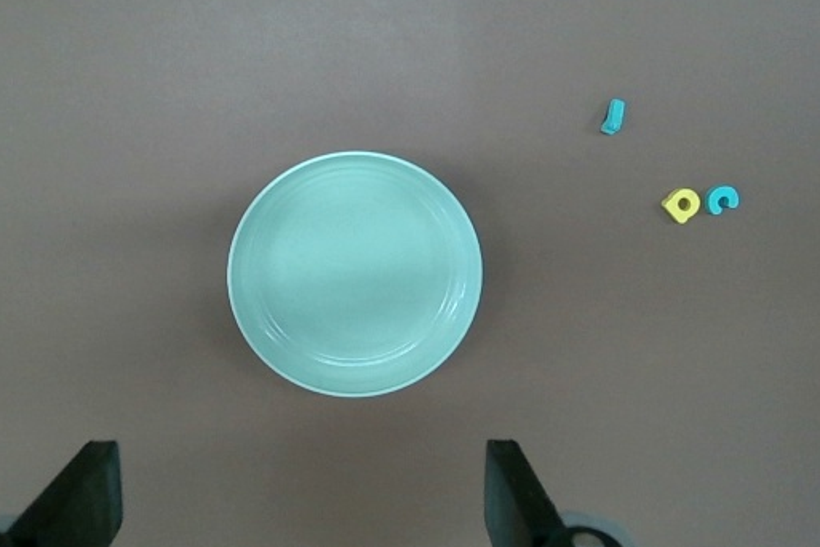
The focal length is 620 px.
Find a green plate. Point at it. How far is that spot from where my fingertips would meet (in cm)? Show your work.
Where the fingertips would meet: at (304, 454), depth: about 16.4 cm
Green plate: at (355, 256), depth: about 49.6 cm
Forward = object depth - fingertip depth = 49.6 - 16.4 = 33.2 cm
Right of the fingertips: about 2.0 cm
Down from the fingertips: about -3.3 cm
Distance = sqrt(forward^2 + right^2 + down^2) = sqrt(33.2^2 + 2.0^2 + (-3.3)^2) = 33.4 cm
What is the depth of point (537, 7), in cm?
46.9
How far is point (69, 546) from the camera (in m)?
0.123
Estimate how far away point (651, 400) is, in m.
0.534
